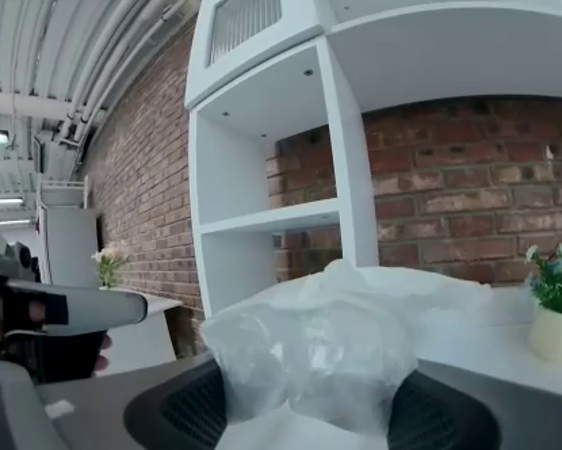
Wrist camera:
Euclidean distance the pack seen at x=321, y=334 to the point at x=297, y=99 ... 42cm.
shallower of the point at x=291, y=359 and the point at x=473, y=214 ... The point at x=291, y=359.
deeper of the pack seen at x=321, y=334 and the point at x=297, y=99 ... The point at x=297, y=99.
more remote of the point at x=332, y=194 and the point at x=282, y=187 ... The point at x=282, y=187.
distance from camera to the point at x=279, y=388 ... 6cm.
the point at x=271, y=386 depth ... 6cm.
